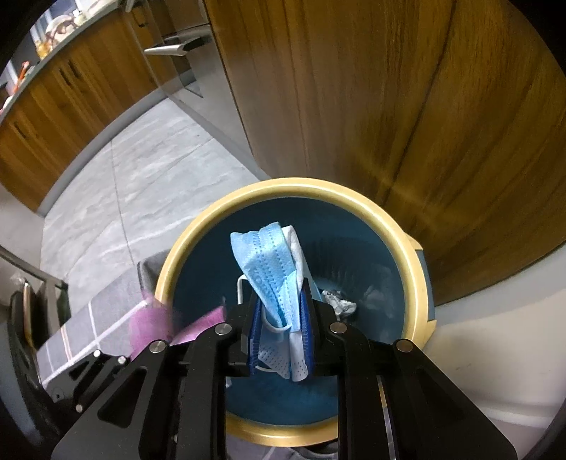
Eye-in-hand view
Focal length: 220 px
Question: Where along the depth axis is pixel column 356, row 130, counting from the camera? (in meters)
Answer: About 0.169 m.

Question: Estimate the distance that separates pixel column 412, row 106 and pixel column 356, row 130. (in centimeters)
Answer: approx 6.6 cm

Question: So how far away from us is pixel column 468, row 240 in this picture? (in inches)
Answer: Estimated at 5.0 in.

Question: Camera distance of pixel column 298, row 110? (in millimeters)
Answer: 216 mm, roughly.

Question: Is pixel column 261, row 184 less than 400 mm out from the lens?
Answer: Yes.

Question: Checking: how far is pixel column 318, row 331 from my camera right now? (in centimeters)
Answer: Pixel column 318, row 331 sits about 7.8 cm away.

